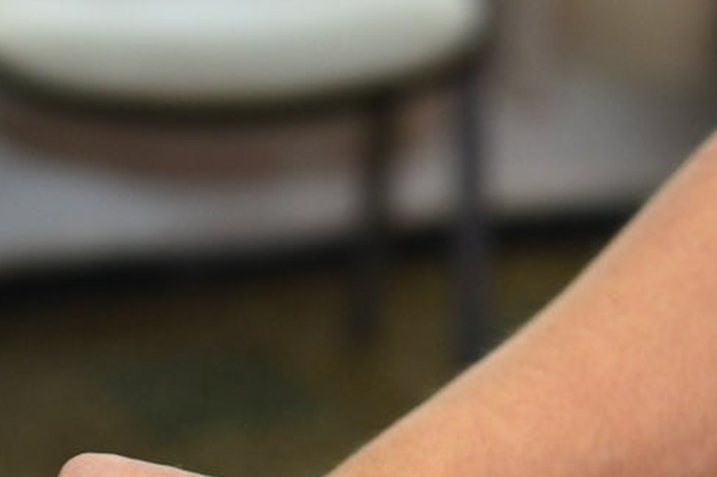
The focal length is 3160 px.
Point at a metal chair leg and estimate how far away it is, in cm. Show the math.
Location: (470, 225)
Opposite edges: (470, 69), (470, 361)
Size in the image = 361 - 69 = 292 px
True size ≈ 19.5 cm
Depth = focal length · true size / size in the image = 3160 · 19.5 / 292 = 211.0 cm
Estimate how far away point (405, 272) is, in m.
2.420
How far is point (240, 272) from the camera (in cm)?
241.3
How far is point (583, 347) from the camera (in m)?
1.036
